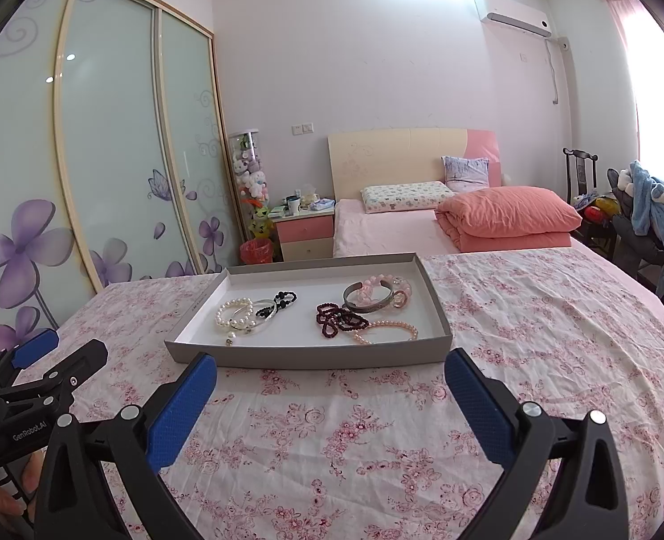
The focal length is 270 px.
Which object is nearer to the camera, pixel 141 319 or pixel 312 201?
pixel 141 319

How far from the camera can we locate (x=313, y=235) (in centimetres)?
207.1

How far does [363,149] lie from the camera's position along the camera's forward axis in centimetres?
204.7

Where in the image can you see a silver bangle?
(256, 324)

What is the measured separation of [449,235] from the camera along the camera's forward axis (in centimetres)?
133.9

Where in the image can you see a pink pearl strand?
[385, 332]

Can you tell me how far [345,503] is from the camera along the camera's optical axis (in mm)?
141

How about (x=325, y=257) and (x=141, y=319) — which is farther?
(x=325, y=257)

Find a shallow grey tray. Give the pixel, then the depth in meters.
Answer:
[308, 357], 0.261 meters

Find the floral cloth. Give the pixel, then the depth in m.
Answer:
(532, 322), 0.275 m

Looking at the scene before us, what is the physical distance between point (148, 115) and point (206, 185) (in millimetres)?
748

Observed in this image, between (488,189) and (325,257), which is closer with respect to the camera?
(488,189)

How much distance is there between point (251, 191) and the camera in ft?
6.843

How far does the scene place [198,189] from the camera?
5.571ft

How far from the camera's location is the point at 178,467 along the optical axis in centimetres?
16.6

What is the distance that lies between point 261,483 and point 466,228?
1.166 meters

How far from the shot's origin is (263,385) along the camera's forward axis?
259 mm

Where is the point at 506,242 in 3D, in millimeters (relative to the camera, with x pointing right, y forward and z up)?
(782, 1054, 124)

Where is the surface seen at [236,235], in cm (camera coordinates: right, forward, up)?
(-83.7, 229.7, 30.2)

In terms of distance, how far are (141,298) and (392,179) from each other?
2035 millimetres

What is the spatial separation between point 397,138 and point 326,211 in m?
0.854

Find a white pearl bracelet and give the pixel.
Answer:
[231, 313]
